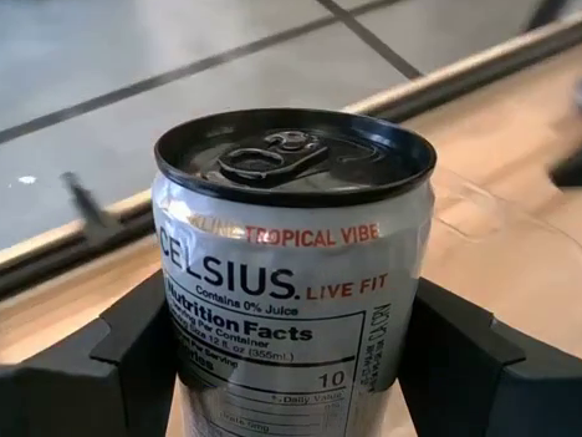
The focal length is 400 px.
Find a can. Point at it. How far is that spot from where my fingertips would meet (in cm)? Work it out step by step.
Where the fingertips would meet: at (289, 286), depth: about 11.0 cm
Can: at (295, 199), depth: about 5.9 cm
Ahead = object depth - fingertip depth = 5.9 - 11.0 = -5.1 cm
Right of the fingertips: about -0.4 cm
Down from the fingertips: about -2.1 cm
Distance = sqrt(ahead^2 + right^2 + down^2) = sqrt((-5.1)^2 + (-0.4)^2 + (-2.1)^2) = 5.5 cm
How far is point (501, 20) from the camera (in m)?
1.959
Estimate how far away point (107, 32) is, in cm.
201.3
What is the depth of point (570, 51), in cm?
45.0
